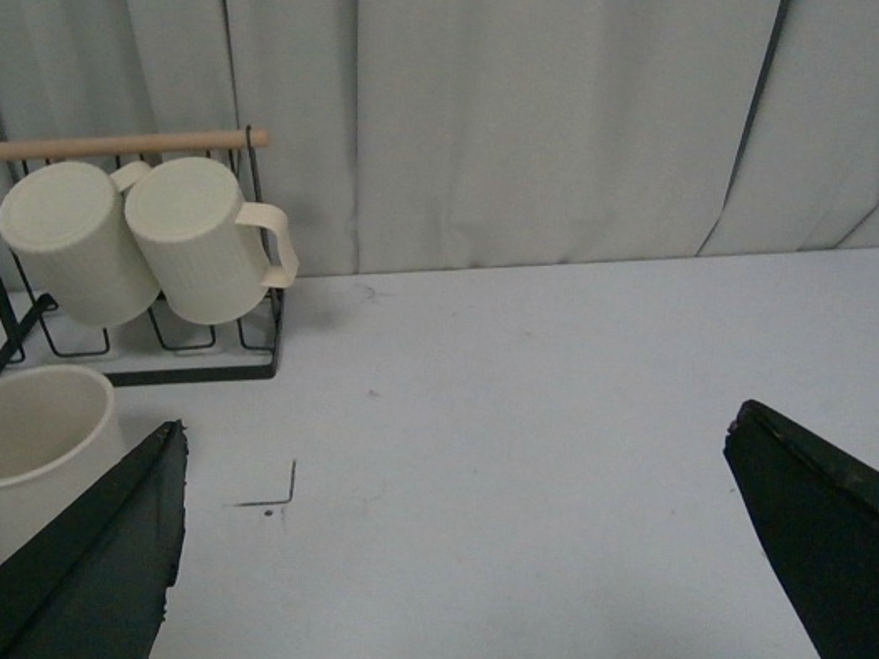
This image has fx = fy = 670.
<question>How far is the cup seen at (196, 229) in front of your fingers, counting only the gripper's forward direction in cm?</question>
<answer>around 29.8 centimeters</answer>
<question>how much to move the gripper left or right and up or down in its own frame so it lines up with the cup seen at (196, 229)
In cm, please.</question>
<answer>12.2 centimeters left, 11.4 centimeters down</answer>
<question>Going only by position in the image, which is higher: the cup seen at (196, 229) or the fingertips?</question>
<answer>the cup seen at (196, 229)</answer>
